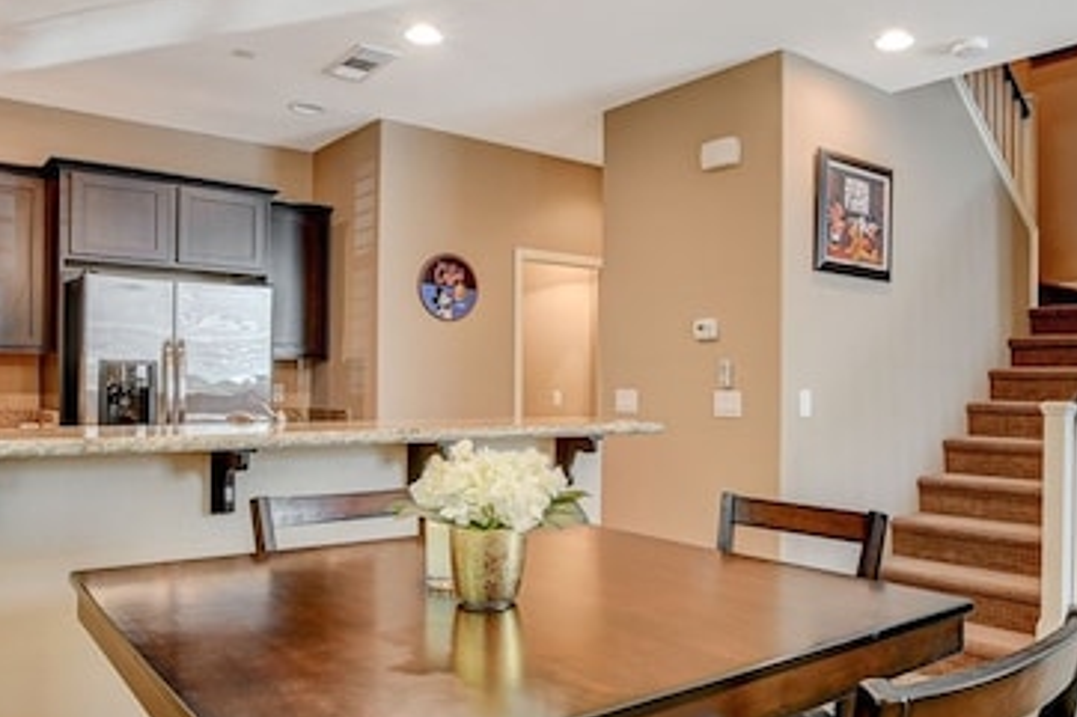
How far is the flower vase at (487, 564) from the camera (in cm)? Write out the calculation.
Edges: (487, 528), (487, 612)
True size ≈ 13.9 cm
Size in the image = 612 − 528 = 84 px
Focal length ≈ 910 px
Depth = focal length × true size ÷ size in the image = 910 × 13.9 ÷ 84 = 150.6 cm
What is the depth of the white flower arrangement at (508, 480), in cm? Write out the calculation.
Edges: (409, 486), (583, 505)
True size ≈ 28.9 cm
Size in the image = √((583 − 409)² + (505 − 486)²) = 175 px
Depth = focal length × true size ÷ size in the image = 910 × 28.9 ÷ 175 = 150.3 cm
